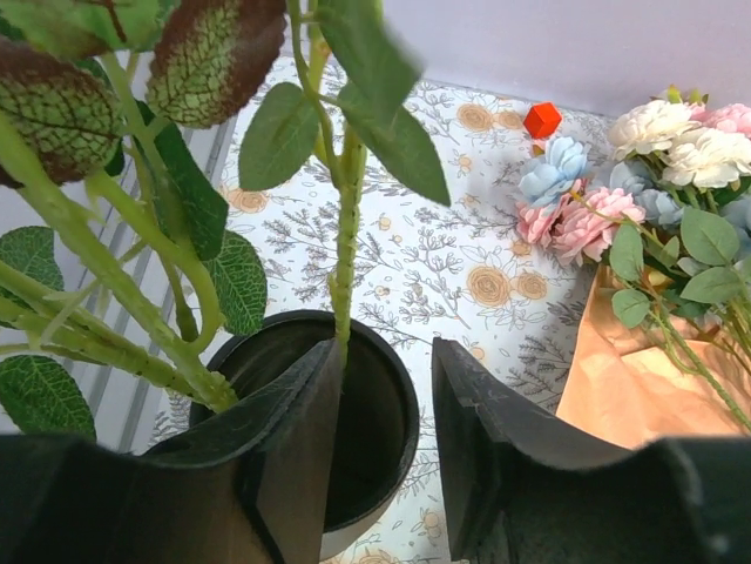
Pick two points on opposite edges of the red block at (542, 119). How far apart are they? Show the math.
Physical size ≈ 3.7 cm
Opposite edges: (529, 133), (555, 107)
Apparent size = √((555 − 529)² + (133 − 107)²) = 37 px
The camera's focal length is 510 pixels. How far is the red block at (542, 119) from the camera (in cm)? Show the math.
Depth = focal length × physical size ÷ apparent size = 510 × 3.7 ÷ 37 = 51.0 cm
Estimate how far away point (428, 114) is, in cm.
52.5
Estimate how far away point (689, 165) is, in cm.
42.0
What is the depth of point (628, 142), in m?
0.451
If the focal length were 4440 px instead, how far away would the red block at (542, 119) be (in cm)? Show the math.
Depth = focal length × physical size ÷ apparent size = 4440 × 3.7 ÷ 37 = 444.0 cm
